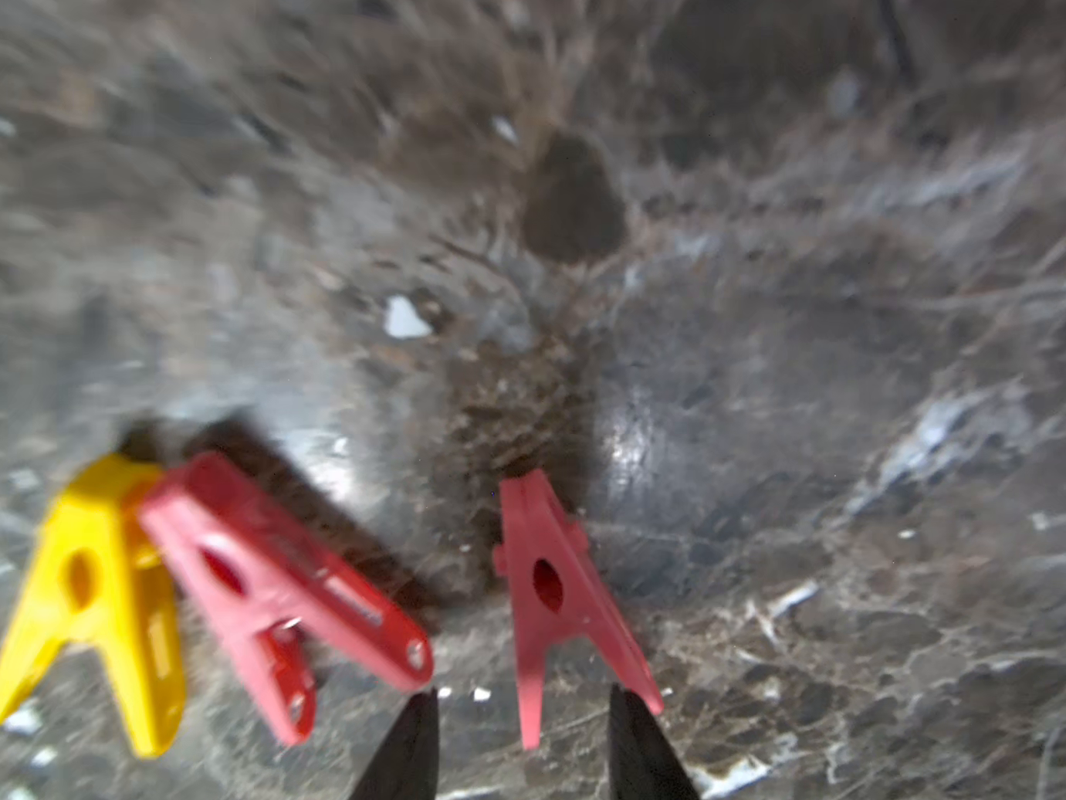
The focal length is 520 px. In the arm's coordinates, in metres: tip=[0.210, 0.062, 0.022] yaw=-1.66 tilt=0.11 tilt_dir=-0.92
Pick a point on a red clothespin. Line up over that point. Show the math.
Red clothespin: at (547, 581)
Spot straight below the gripper: (520, 693)
Offset right in the image: about 0.005 m
Offset up in the image: about 0.023 m
Image right, in the arm's axes = (cos(yaw), sin(yaw)) = (cos(-1.66), sin(-1.66)) = (-0.089, -0.996)
Image up, in the arm's axes = (-sin(yaw), cos(yaw)) = (0.996, -0.089)
Move = offset right * image right + offset up * image up = 0.005 * (-0.089, -0.996) + 0.023 * (0.996, -0.089) = (0.022, -0.007) m
New position = tip + move = (0.210, 0.062) + (0.022, -0.007) = (0.232, 0.055) m
Length of the move = sqrt(0.022^2 + (-0.007)^2) = 0.023 m
Lined up before moving (within 0.02 m)? 0.023 >= 0.02, so no
